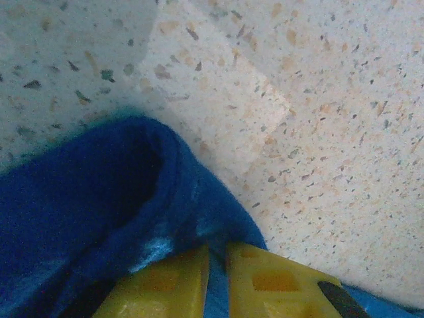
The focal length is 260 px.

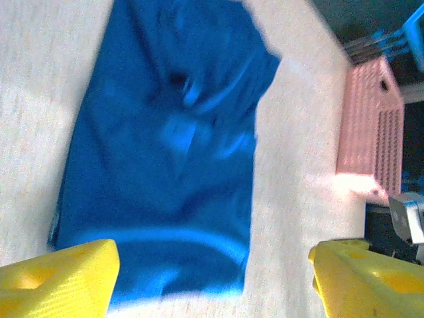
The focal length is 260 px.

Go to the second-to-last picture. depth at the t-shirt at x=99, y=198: 6.8cm
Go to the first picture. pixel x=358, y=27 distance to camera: 7.8cm
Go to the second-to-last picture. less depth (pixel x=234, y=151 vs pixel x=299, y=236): pixel x=234, y=151
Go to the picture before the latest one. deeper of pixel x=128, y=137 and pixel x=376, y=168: pixel x=376, y=168
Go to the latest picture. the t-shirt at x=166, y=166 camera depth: 26.8cm
